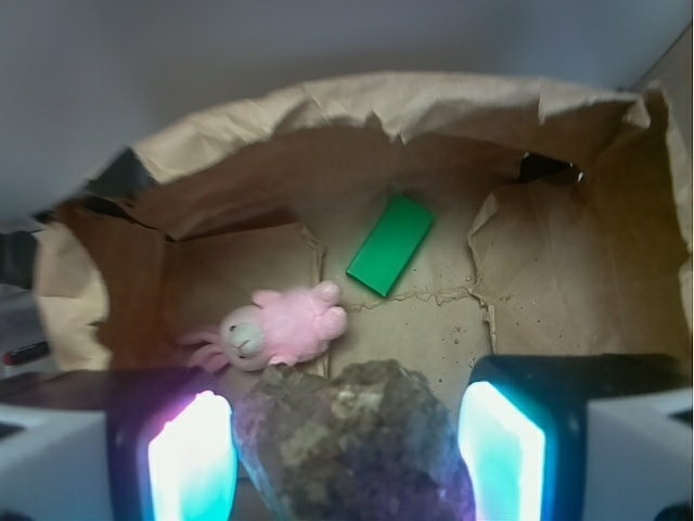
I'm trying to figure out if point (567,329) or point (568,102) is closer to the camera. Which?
It's point (568,102).
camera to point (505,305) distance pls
Depth: 231mm.
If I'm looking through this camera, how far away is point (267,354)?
About 202mm.
